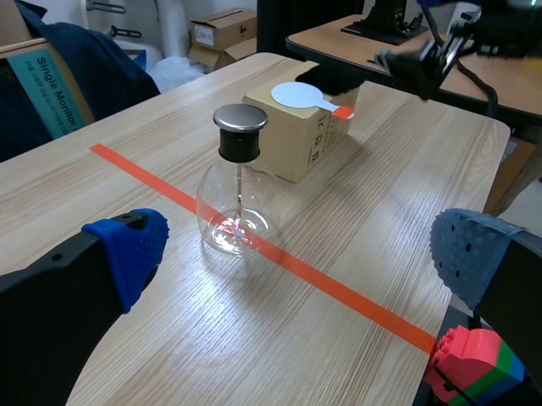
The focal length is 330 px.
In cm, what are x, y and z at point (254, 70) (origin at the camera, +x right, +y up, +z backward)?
(-4.4, 32.0, -76.1)

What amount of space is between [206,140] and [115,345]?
1.118 ft

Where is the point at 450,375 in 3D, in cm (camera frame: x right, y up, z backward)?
(15.9, -14.9, -29.5)

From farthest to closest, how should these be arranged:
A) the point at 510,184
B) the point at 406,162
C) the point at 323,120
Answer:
the point at 510,184, the point at 406,162, the point at 323,120

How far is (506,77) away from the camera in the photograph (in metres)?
0.810

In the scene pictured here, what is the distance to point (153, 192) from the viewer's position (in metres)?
0.446

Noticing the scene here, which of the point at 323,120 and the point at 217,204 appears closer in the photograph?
the point at 217,204

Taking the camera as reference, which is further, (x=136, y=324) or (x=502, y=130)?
(x=502, y=130)

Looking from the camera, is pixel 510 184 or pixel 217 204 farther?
pixel 510 184

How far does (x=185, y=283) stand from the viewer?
34.9 cm

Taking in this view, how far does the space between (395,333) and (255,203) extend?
0.190 meters

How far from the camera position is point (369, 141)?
1.876 ft

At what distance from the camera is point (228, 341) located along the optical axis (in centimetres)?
30.8

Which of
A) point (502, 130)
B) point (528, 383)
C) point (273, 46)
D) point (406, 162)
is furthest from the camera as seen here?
point (273, 46)

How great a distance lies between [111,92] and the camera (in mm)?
622

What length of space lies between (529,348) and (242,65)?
0.805 meters

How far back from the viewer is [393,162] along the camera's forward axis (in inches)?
20.93

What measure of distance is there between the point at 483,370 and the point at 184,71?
2.322m

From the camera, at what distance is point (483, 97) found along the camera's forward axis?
71.6 cm

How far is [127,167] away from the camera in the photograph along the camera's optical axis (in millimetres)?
481

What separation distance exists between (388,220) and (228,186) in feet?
0.734

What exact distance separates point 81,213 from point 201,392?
26.9 centimetres

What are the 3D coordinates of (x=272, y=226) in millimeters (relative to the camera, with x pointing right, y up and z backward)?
(-2, -19, -391)
